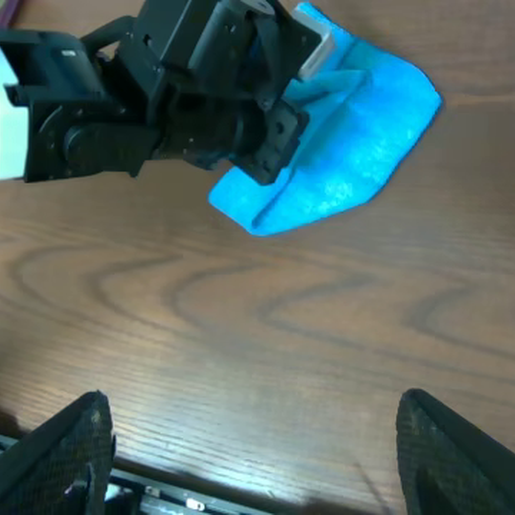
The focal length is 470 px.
1. Is the cloth seen at [371, 100] rightward of where the gripper currently is? (yes/no)
yes
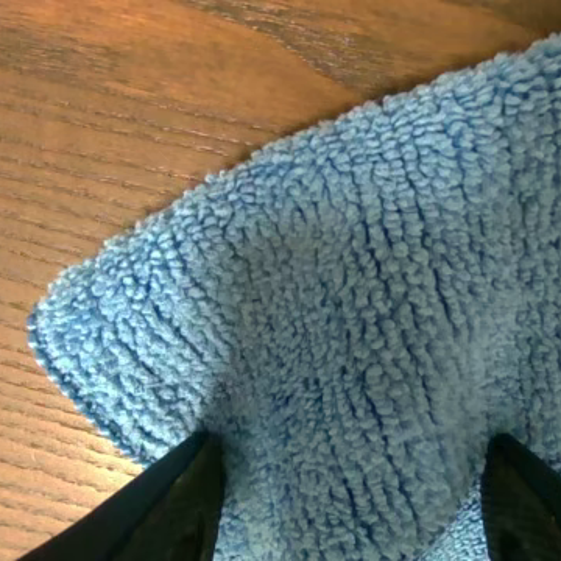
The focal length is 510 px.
2. Is the cloth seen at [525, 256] rightward of where the gripper currently is? (yes/no)
yes
